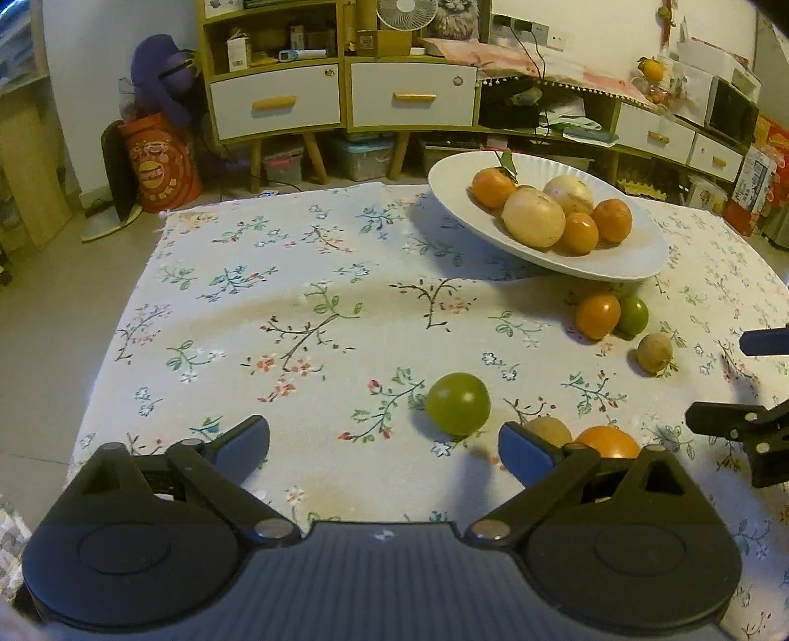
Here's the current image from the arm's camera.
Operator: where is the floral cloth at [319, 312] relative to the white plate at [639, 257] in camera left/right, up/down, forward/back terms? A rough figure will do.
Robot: Left 9 inches; down 2 inches; back 1 inch
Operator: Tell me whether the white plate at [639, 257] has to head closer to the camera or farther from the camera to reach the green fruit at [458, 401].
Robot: Closer
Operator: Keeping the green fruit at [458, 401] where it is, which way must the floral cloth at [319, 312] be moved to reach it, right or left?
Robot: Right
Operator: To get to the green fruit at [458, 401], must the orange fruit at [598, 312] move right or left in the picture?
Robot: Left
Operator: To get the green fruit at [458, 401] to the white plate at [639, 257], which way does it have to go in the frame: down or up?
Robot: Up
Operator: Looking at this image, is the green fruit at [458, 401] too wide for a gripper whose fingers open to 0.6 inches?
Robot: Yes
